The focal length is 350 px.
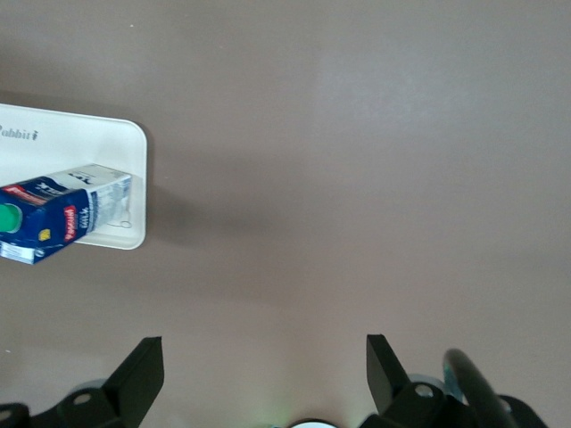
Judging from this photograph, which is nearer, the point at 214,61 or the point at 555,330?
the point at 214,61

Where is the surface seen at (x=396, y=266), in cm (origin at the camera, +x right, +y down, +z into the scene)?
(18.5, 8.6, 58.4)

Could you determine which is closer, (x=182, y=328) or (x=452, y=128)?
(x=452, y=128)

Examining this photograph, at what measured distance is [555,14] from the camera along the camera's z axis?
0.473 meters

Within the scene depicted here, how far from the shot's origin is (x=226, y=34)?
1.670 feet

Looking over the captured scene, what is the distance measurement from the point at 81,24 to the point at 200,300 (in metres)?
0.483

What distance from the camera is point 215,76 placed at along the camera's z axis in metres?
0.525

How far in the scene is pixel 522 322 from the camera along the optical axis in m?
0.595

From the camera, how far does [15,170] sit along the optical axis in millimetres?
584

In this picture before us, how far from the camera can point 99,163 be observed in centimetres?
57.0

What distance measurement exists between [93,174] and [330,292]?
429 mm

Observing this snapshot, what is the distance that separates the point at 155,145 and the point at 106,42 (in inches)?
6.63

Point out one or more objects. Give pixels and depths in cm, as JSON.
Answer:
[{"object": "carton", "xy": [62, 215], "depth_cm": 42.5}]

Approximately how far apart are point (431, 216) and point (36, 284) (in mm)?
724

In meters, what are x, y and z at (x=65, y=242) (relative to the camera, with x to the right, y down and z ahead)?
(-0.285, 0.034, 0.439)

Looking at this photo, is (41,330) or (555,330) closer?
(555,330)

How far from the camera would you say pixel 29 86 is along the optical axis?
54.9 centimetres

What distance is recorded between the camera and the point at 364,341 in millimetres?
626
